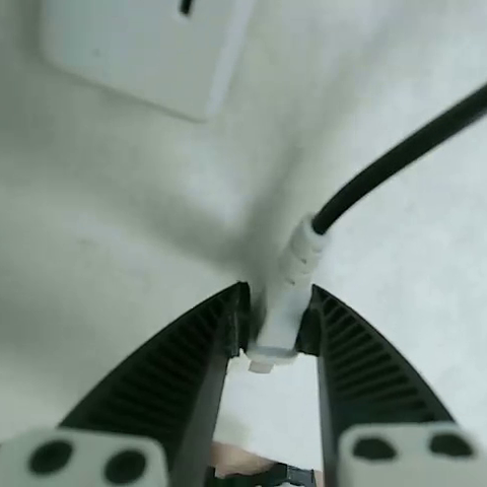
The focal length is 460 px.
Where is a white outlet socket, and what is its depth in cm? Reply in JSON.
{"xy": [143, 52], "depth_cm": 7.0}
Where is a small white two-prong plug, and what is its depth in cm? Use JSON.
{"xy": [289, 268], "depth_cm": 10.7}
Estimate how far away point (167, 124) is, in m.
0.10
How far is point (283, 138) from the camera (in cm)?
10.0
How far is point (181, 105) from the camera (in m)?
0.07
